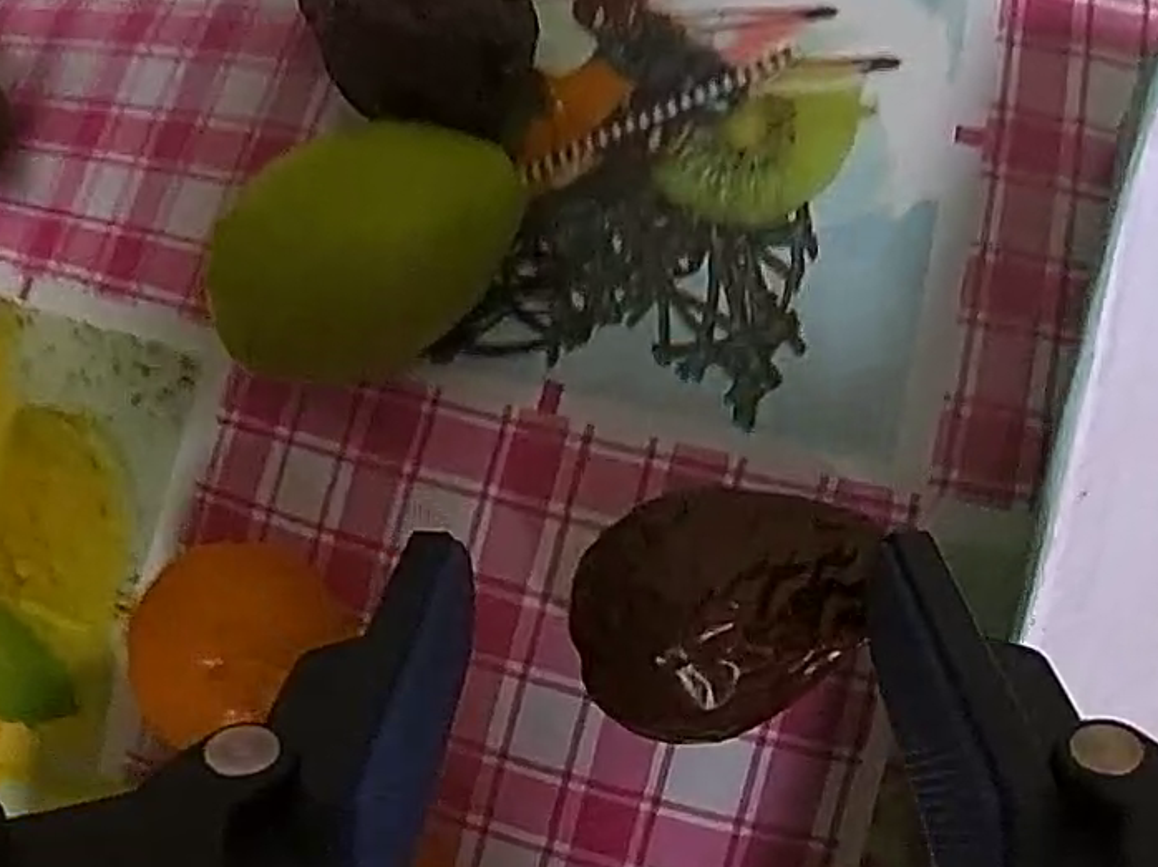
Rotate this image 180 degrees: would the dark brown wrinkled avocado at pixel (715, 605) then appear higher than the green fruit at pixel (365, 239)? yes
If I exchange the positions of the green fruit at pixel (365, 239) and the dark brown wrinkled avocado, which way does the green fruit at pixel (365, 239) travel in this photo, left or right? right
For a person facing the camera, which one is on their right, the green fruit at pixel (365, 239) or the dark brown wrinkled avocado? the green fruit
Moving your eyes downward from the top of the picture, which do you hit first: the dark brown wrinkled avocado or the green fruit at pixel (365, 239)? the green fruit
